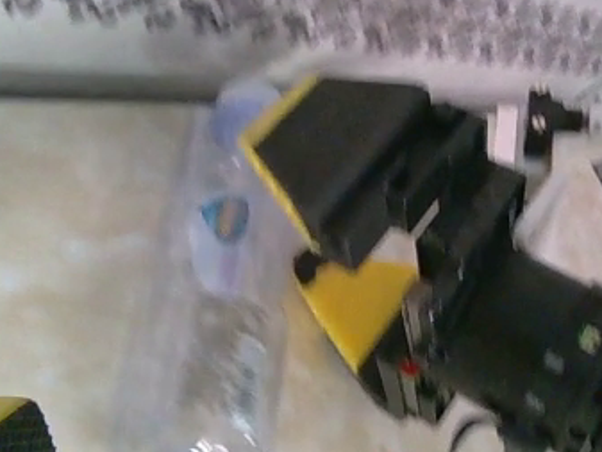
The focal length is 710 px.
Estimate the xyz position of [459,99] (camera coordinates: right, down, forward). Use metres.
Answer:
(0.127, -0.101, 0.545)

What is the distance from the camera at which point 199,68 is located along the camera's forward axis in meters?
0.368

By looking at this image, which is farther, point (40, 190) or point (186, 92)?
point (186, 92)

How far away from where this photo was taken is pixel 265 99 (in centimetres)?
34.9

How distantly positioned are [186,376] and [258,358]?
0.026 meters

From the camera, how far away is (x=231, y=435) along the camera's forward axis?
0.249 m

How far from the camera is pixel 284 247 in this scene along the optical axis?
0.354 meters

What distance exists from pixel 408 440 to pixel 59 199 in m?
0.193

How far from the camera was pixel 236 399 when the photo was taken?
0.253m

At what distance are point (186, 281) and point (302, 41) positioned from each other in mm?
157

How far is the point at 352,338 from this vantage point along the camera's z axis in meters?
0.306

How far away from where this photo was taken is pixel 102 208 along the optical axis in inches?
12.20

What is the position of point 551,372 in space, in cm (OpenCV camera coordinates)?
(7.7, 4.5, 21.2)

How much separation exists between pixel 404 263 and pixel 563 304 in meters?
0.112

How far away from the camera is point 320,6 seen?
0.361 m

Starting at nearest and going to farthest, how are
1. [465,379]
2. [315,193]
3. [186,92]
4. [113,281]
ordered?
[315,193]
[465,379]
[113,281]
[186,92]

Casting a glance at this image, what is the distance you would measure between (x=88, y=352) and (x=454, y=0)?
0.917 ft

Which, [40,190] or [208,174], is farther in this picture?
[208,174]

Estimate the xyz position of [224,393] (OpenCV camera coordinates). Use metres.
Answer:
(-0.026, 0.058, 0.254)

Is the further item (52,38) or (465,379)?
(52,38)

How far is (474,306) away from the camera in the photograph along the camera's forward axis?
22.8cm

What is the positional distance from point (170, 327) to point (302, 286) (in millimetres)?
69

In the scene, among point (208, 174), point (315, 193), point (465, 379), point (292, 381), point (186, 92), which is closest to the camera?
point (315, 193)
